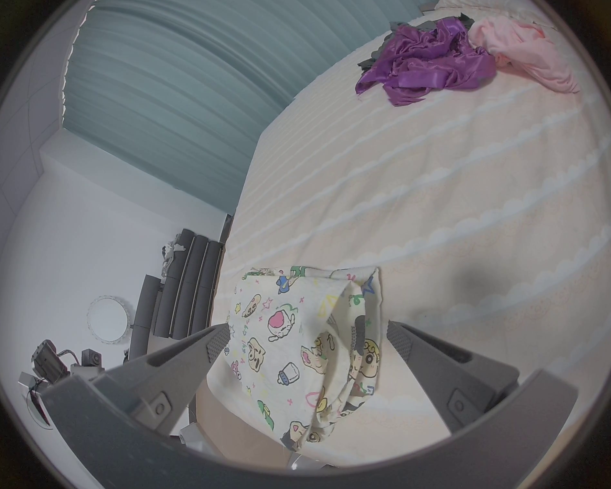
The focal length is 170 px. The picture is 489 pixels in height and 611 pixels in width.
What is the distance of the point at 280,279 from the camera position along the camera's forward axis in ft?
0.759

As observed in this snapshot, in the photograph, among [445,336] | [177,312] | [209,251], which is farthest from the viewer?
[209,251]

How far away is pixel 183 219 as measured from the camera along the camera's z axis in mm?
1673

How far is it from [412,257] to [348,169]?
183 mm

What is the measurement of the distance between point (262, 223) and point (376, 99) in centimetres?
39.9

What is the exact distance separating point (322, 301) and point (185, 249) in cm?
197.0

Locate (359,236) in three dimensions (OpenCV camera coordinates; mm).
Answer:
(67, -10, 205)

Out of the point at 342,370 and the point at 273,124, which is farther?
the point at 273,124

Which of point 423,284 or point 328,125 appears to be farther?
point 328,125

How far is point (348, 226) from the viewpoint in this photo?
221 mm

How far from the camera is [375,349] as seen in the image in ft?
0.444

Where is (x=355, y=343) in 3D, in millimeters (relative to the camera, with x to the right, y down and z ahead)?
(45, 89, 134)

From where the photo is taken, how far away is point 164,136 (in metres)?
1.146

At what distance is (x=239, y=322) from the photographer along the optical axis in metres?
0.249

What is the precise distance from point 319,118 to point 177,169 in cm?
186.7

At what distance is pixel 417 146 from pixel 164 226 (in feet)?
7.546

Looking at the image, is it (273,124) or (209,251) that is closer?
(273,124)

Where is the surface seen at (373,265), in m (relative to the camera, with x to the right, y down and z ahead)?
(0.075, 0.023, 0.177)

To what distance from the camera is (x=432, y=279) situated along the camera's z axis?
0.129 m

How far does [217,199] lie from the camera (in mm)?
1983

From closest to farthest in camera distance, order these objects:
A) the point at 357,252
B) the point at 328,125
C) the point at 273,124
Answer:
the point at 357,252 < the point at 328,125 < the point at 273,124

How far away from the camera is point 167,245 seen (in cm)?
162.6

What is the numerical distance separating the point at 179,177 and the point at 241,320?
6.885 ft
